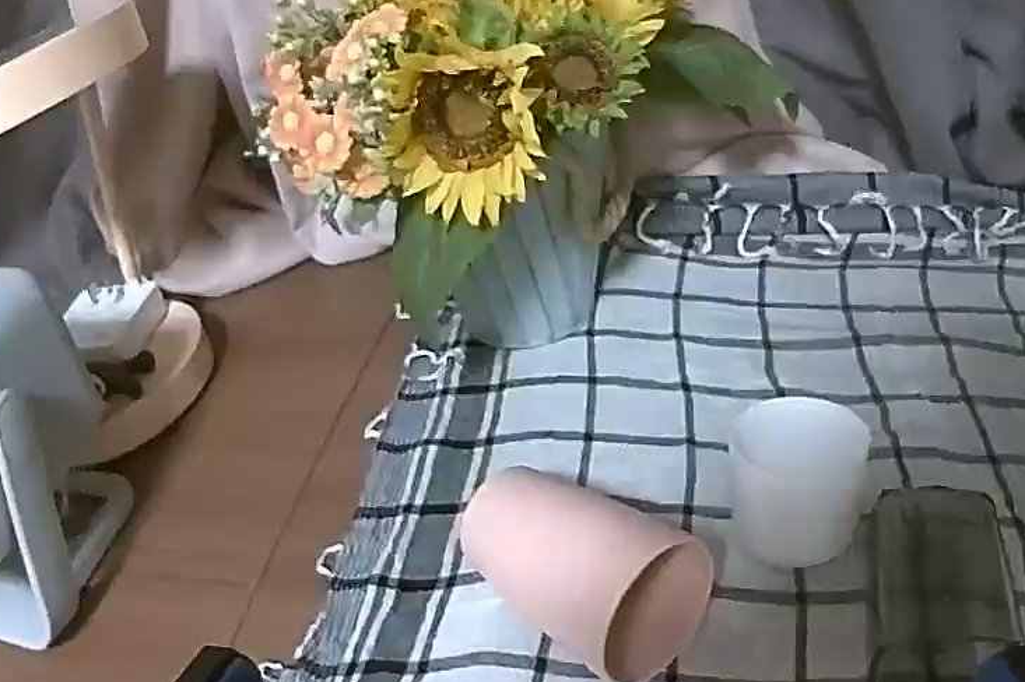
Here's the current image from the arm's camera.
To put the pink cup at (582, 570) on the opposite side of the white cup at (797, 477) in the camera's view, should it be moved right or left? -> Right.
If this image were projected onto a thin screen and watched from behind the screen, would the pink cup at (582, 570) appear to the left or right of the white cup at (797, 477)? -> Right.
